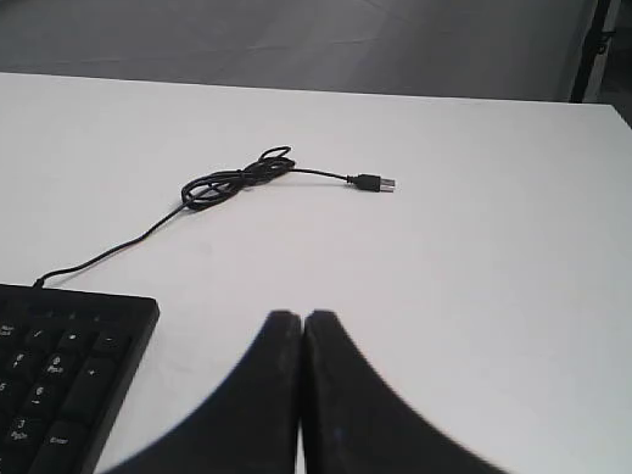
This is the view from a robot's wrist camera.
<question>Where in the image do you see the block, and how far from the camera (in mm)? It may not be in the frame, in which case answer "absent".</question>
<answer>absent</answer>
<question>How far into the scene is the spot at pixel 267,143, counting from the camera? [mm]</question>
<answer>I'd say 569 millimeters.</answer>
<question>I'm checking: the spot at pixel 432,234 further than 200 millimeters from the camera? Yes or no?</question>
<answer>yes</answer>
